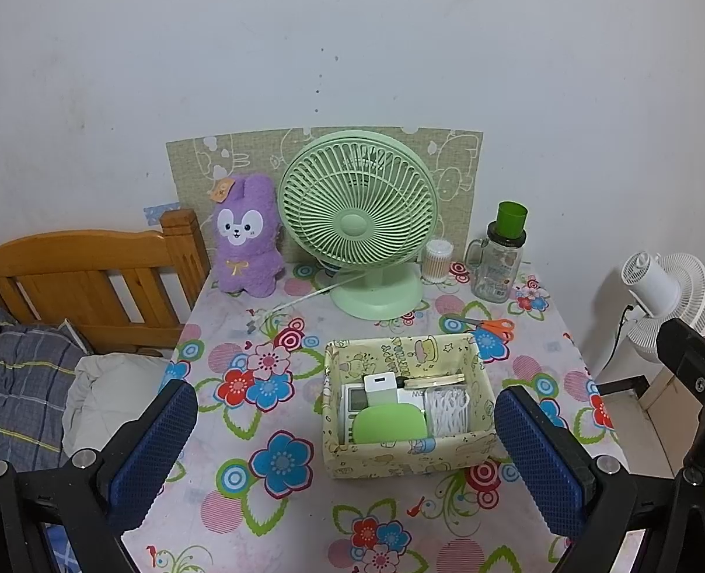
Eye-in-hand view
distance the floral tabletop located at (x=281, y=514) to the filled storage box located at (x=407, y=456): 172 mm
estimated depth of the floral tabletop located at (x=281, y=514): 364 mm
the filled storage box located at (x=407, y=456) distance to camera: 352 mm
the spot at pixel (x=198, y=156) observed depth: 607 mm
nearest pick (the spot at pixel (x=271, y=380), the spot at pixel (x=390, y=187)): the spot at pixel (x=390, y=187)
